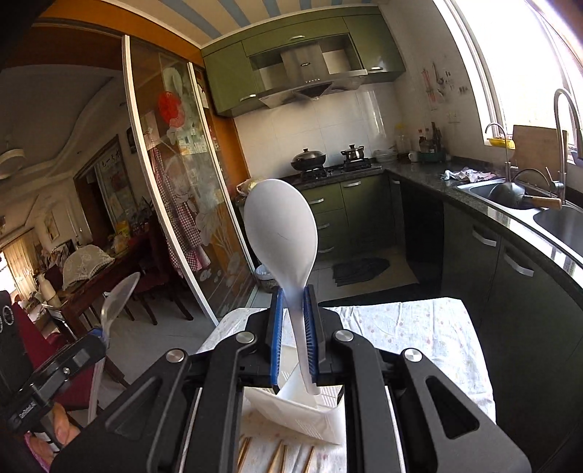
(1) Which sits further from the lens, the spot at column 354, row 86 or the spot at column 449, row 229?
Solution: spot at column 354, row 86
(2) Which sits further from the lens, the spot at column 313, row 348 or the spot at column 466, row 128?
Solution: spot at column 466, row 128
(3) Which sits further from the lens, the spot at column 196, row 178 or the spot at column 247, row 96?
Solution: spot at column 247, row 96
